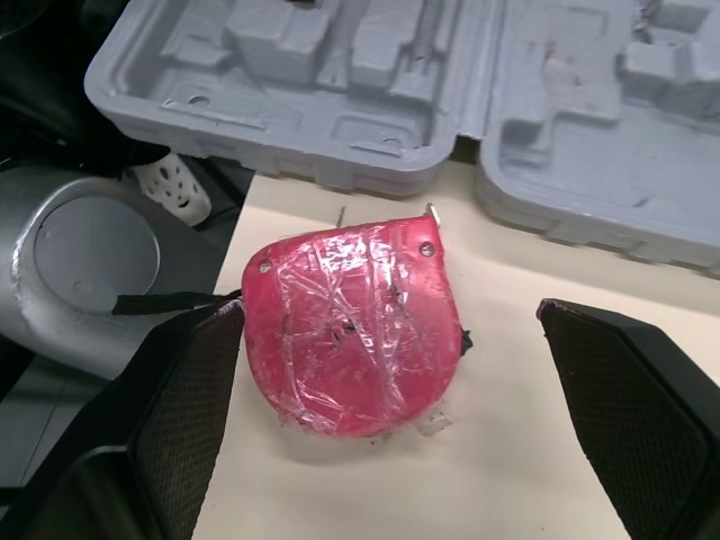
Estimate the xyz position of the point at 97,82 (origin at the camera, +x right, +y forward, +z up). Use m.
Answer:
(-0.085, 0.139, 0.061)

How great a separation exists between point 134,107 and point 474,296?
121mm

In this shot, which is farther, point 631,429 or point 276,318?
point 276,318

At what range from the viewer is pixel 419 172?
0.423 feet

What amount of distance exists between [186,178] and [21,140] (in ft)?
2.139

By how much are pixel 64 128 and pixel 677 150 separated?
26.6 cm

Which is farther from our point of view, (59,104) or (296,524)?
(59,104)

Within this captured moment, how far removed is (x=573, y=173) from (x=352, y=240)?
0.265 ft

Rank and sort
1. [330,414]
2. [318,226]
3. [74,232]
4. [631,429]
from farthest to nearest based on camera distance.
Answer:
[74,232] > [318,226] > [330,414] > [631,429]

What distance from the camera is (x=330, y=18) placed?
0.159m

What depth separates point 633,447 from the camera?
0.070 meters

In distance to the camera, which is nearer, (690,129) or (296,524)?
(296,524)

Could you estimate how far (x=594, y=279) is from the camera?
140 mm

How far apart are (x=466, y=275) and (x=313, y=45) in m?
0.095

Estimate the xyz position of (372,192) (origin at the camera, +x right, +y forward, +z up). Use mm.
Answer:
(4, 151, 27)

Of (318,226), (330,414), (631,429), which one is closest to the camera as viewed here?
(631,429)

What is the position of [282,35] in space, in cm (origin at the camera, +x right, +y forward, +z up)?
(-2.8, 15.1, 8.2)

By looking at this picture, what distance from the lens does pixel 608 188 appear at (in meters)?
0.145

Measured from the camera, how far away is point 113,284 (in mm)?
210

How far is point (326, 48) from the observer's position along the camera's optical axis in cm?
15.9

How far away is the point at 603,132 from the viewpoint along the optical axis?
153 mm

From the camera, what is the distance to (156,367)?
0.219ft

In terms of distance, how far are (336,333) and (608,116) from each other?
123 mm
